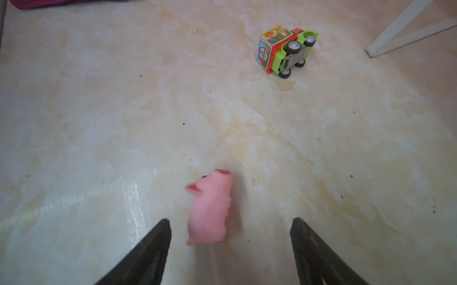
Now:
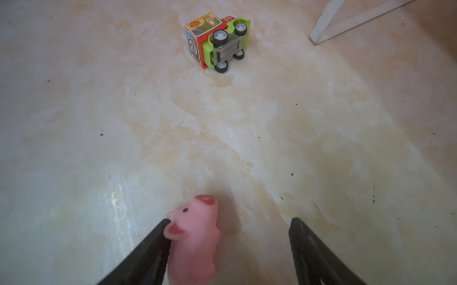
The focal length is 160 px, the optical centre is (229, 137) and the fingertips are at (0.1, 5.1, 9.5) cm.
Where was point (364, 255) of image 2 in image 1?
[425, 263]
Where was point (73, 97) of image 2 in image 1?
[160, 90]
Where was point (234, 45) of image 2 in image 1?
[301, 54]
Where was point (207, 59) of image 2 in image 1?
[275, 66]
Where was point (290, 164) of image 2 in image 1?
[349, 166]
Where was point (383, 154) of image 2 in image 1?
[443, 168]
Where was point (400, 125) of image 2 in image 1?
out of view
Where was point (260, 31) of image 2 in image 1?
[318, 43]
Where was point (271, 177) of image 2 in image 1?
[331, 176]
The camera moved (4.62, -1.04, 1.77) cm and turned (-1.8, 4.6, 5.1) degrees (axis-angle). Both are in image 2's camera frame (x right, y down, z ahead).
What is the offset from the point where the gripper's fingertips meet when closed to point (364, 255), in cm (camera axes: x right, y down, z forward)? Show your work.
Match in image 1: (425, 263)
Lens distortion: small
Without the rotation = (425, 263) rotated by (1.8, -4.6, -5.1) degrees = (401, 229)
Disparity in x = 401 - 364 = 37 px
Pixels from centre = 401 - 229 = 172 px
Depth = (focal length * move right - pixels from centre * move ahead) / disparity = (160 * 4.62 - 172 * 1.77) / 37 = (739.2 - 304.44) / 37 = 434.76 / 37 = 11.8 cm
Right of the camera ~ 10.0 cm
Down from the camera ~ 8.2 cm
From the fingertips = (right, down, depth) - fingertips = (10.0, 8.2, 11.8) - (0.1, 5.1, 9.5) = (9.9, 3.1, 2.3) cm
Is that point where the fingertips would close? no
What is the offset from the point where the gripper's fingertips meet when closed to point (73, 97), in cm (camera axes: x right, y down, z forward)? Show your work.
Match in image 1: (160, 90)
Lens distortion: small
Without the rotation = (160, 90) rotated by (1.8, -4.6, -5.1) degrees = (139, 90)
Disparity in x = 139 - 73 = 66 px
Pixels from centre = 139 - 229 = -90 px
Depth = (focal length * move right - pixels from centre * move ahead) / disparity = (160 * 4.62 - (-90) * 1.77) / 66 = (739.2 - (-159.3)) / 66 = 898.5 / 66 = 13.6 cm
Right of the camera ~ -13.3 cm
Down from the camera ~ -3.2 cm
From the fingertips = (right, down, depth) - fingertips = (-13.3, -3.2, 13.6) - (0.1, 5.1, 9.5) = (-13.4, -8.3, 4.1) cm
Is that point where the fingertips would close? no
